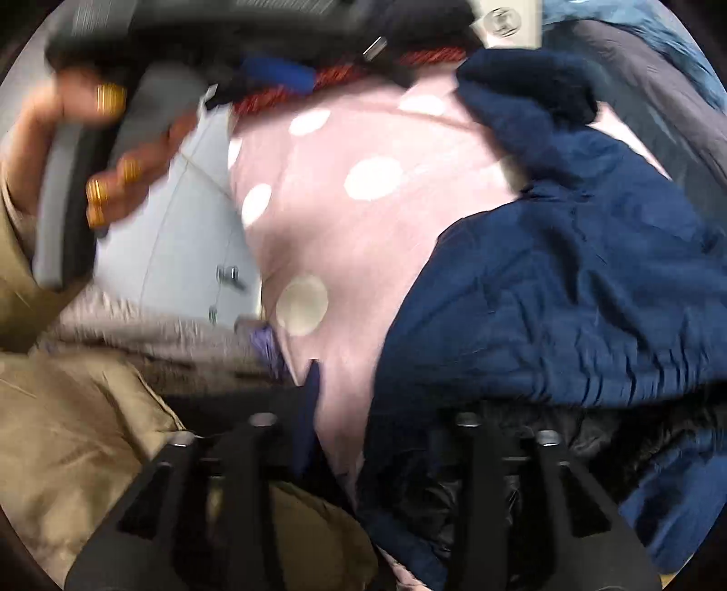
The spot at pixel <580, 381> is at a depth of 0.18 meters.
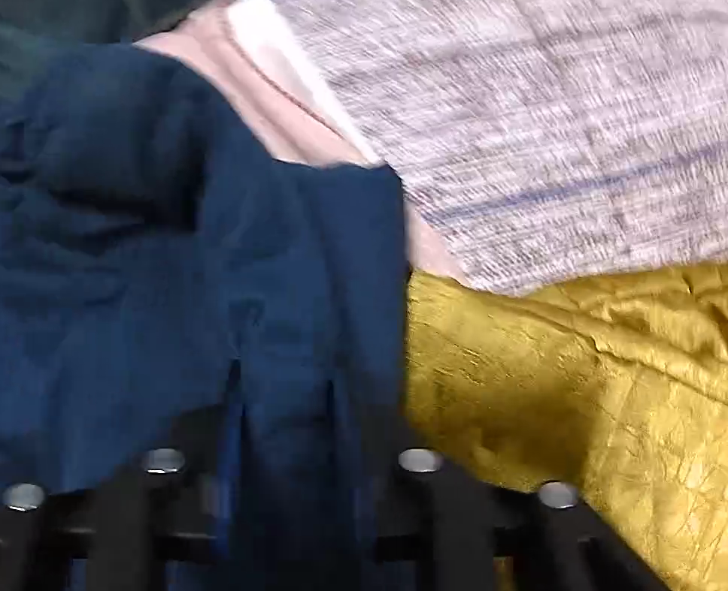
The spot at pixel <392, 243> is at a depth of 0.16 meters.
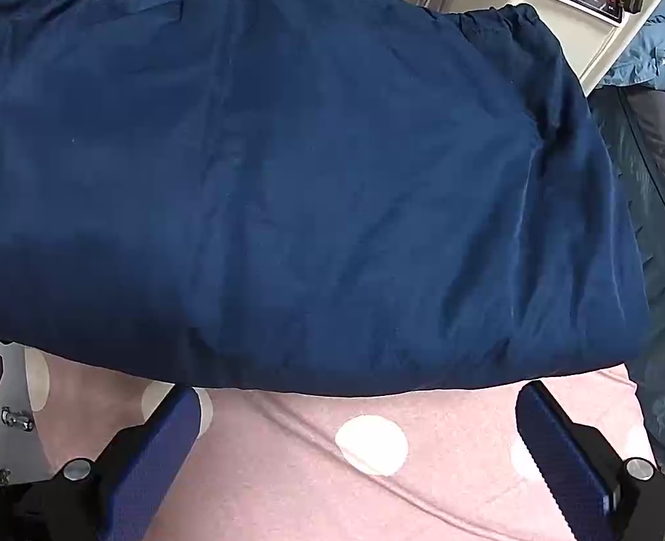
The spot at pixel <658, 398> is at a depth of 0.73 meters.
